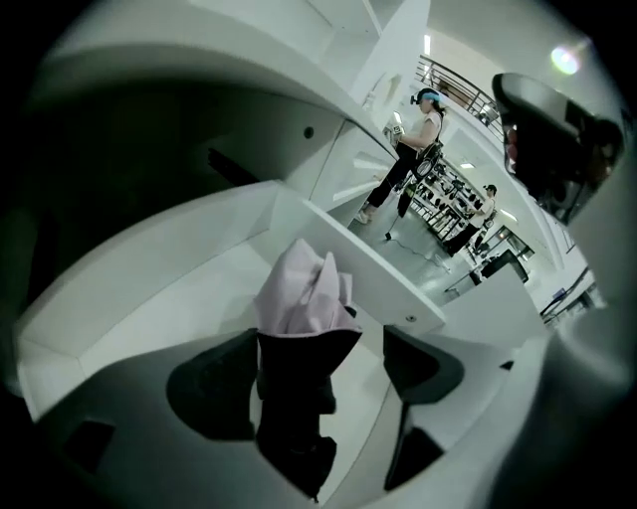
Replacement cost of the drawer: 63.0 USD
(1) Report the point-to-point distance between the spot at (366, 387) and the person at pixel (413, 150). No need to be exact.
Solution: 157 cm
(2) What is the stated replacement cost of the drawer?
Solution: The stated replacement cost of the drawer is 63.0 USD.
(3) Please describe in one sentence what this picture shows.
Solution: A dark gripper holds a piece of pale pink fabric over an open white drawer, while people stand among equipment in a bright room in the background.
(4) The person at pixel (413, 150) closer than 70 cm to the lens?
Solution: No
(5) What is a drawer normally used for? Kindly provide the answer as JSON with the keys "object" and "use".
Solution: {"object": "drawer", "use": "storing items"}
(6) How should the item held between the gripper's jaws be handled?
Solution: It should be gripped gently and kept clear of the edges so that it does not snag.
